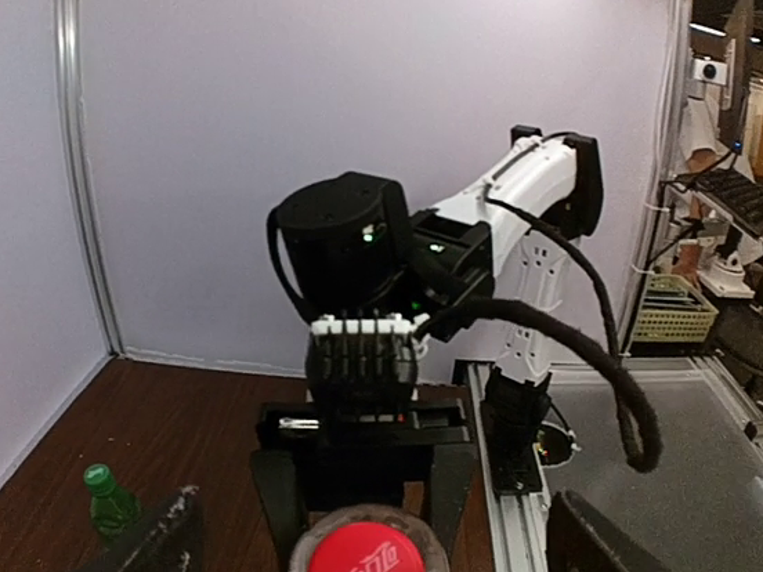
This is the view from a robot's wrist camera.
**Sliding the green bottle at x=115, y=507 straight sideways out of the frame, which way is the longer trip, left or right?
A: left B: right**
B

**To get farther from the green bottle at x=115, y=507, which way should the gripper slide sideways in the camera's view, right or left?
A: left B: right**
B

